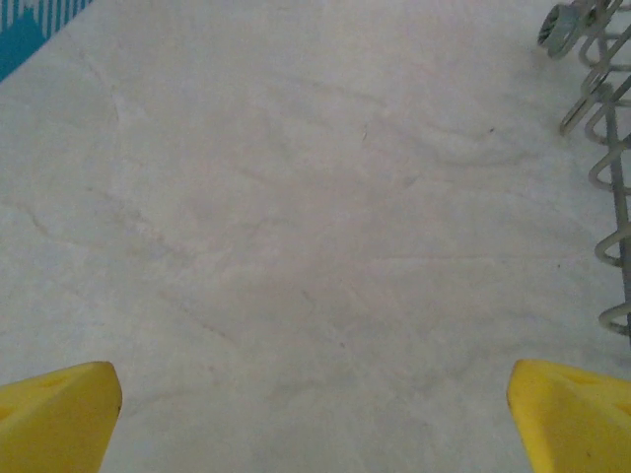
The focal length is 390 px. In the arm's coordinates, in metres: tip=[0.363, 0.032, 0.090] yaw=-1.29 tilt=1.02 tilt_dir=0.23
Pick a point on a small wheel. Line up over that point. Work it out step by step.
Small wheel: at (562, 25)
Where the gripper would land: (299, 421)
Error right in the image ≈ 0.166 m
Error up in the image ≈ 0.225 m
Image right, in the arm's axes = (cos(yaw), sin(yaw)) = (cos(-1.29), sin(-1.29)) = (0.277, -0.961)
Image up, in the arm's axes = (-sin(yaw), cos(yaw)) = (0.961, 0.277)
Move = error right × image right + error up × image up = 0.166 × (0.277, -0.961) + 0.225 × (0.961, 0.277) = (0.262, -0.097) m
Goal = tip + move = (0.363, 0.032) + (0.262, -0.097) = (0.625, -0.065) m
Length of the move = √(0.262² + (-0.097)²) = 0.279 m
Lined up before the move (within 0.02 m)? 0.279 ≥ 0.02, so no
